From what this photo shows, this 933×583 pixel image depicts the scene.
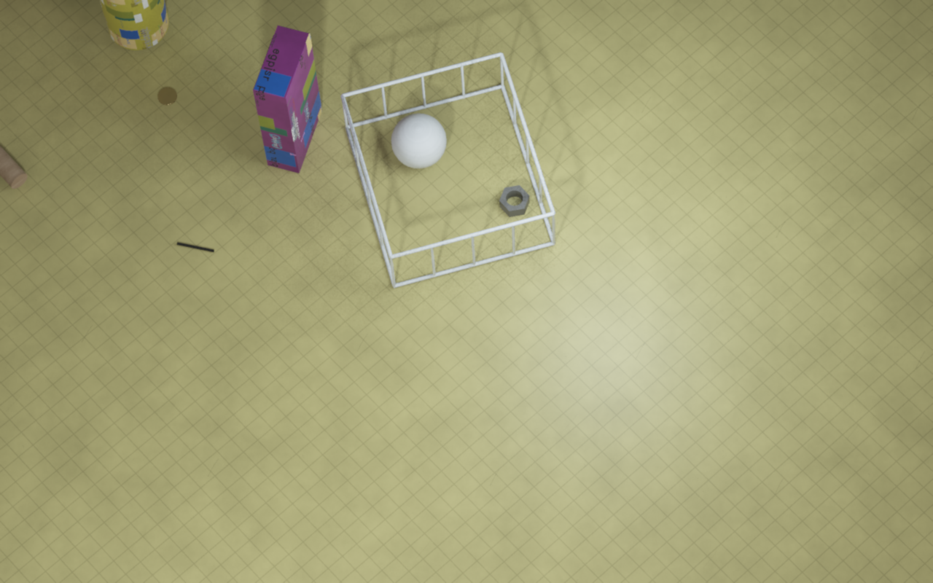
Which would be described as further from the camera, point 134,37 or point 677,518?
point 134,37

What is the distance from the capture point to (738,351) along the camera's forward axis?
3.592 meters

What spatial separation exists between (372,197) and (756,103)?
1.636ft

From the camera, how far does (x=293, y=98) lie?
11.698 ft

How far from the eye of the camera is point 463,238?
3567 mm

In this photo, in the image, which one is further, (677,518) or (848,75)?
(848,75)

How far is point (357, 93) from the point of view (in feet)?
11.983

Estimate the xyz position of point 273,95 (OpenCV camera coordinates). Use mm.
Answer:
(-223, -227, 3530)

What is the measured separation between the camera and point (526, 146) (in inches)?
143.80

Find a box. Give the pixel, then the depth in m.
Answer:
(288, 98), 3.539 m

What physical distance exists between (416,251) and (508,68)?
319mm

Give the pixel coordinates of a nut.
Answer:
(514,208)

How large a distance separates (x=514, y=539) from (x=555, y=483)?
0.275 feet

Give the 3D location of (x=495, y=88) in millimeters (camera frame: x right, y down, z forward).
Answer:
(35, -249, 3740)

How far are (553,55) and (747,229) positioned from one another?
0.334 m

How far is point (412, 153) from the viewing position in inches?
143.82

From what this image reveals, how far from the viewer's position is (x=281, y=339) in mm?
3615

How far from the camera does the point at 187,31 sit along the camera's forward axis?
12.437 ft
